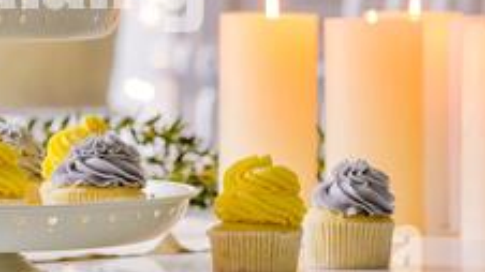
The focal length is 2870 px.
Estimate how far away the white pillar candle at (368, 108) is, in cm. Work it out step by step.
Edges: (394, 15), (397, 224)
Real size ≈ 15.9 cm
Apparent size = √((397 - 394)² + (224 - 15)²) = 209 px
Depth = focal length × real size / apparent size = 2870 × 15.9 / 209 = 218.3 cm
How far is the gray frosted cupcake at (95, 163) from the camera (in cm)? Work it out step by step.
Edges: (44, 181), (145, 173)
Real size ≈ 6.8 cm
Apparent size = √((145 - 44)² + (181 - 173)²) = 101 px
Depth = focal length × real size / apparent size = 2870 × 6.8 / 101 = 193.2 cm
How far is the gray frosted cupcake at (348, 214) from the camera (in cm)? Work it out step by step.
Edges: (347, 158), (347, 269)
Real size ≈ 7.8 cm
Apparent size = 269 - 158 = 111 px
Depth = focal length × real size / apparent size = 2870 × 7.8 / 111 = 201.7 cm
